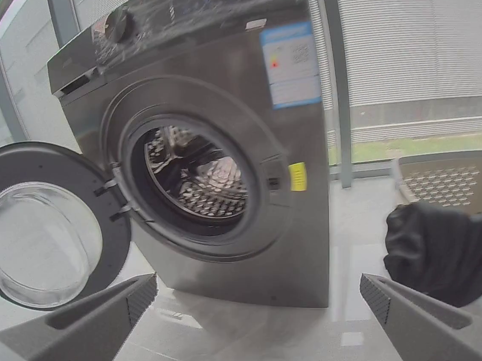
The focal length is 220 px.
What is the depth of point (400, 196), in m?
0.483
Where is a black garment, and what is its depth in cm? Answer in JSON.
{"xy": [449, 254], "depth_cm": 34.3}
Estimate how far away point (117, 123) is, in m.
0.409
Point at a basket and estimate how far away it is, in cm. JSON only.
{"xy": [435, 179], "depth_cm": 55.9}
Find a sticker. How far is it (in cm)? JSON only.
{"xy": [290, 56], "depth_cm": 27.5}
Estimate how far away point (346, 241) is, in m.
0.778
